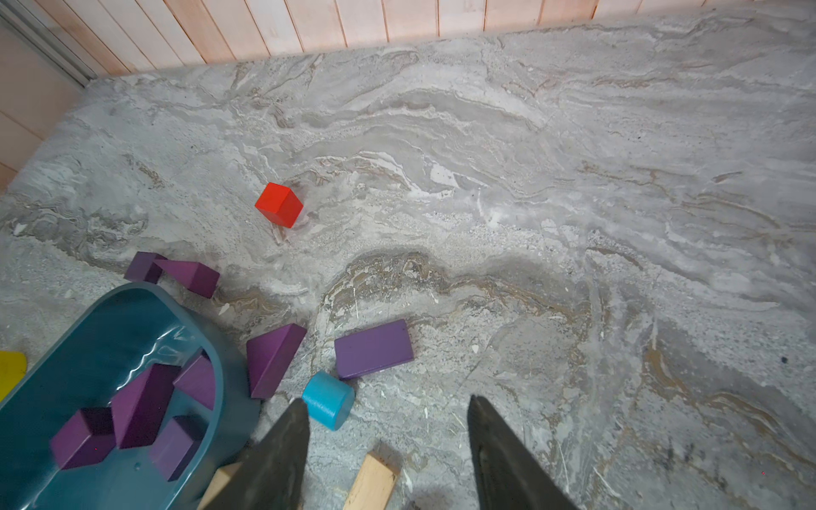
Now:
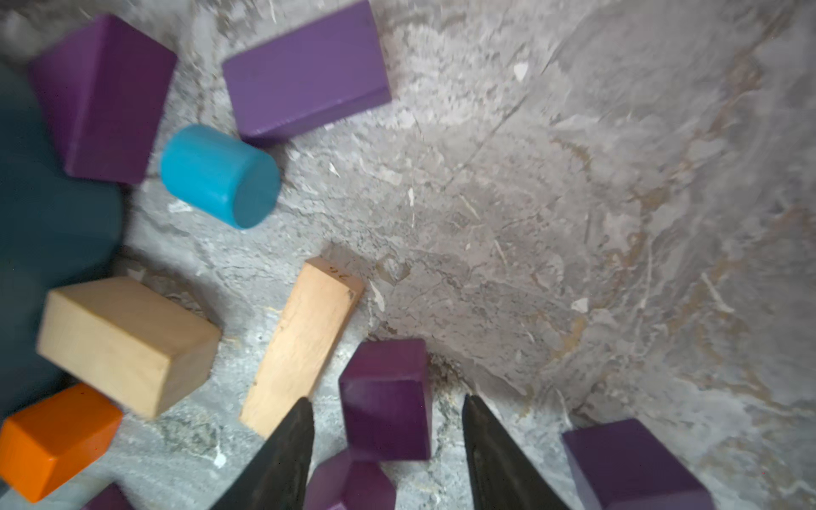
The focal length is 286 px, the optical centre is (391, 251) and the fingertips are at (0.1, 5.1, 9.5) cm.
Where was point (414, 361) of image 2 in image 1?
out of view
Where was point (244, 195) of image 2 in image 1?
[341, 412]
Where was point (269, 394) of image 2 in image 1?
out of view
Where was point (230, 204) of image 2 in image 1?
[335, 417]
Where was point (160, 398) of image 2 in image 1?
out of view
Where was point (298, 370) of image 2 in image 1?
out of view
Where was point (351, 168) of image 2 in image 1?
[393, 394]
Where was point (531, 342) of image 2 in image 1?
out of view
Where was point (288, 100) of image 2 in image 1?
[366, 360]
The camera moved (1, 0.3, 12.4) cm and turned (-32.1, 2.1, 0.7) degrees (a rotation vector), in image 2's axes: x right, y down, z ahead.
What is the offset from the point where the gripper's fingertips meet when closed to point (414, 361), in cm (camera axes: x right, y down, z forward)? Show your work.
Same point in image 1: out of view, so can't triangulate
Estimated depth ≈ 10.4 cm
Right of the camera ≈ 0.9 cm
Down from the camera ≈ 3.8 cm
Offset = (right, down, depth) − fingertips = (0.9, 3.8, 10.4) − (0.1, 5.1, 9.5) = (0.8, -1.3, 0.9) cm
Is that point where the fingertips would close? maybe
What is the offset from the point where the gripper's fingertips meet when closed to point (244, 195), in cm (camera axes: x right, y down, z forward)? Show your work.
Same point in image 1: (341, 412)
Lens distortion: small
Corrected for the turn = (341, 412) rotated by (32.1, -2.1, -0.7) degrees = (338, 238)
Shift in x = 338 − 244 = 94 px
Pixels from centre = 338 − 391 = -53 px
Depth = (focal length × move right − pixels from centre × move ahead) / shift = (286 × 1 − (-53) × 12.4) / 94 = (286 − (-657.2)) / 94 = 943.2 / 94 = 10.0 cm
Right of the camera ≈ -5.1 cm
Down from the camera ≈ -1.8 cm
Offset = (right, down, depth) − fingertips = (-5.1, -1.8, 10.0) − (0.1, 5.1, 9.5) = (-5.2, -6.9, 0.5) cm
Is that point where the fingertips would close? no
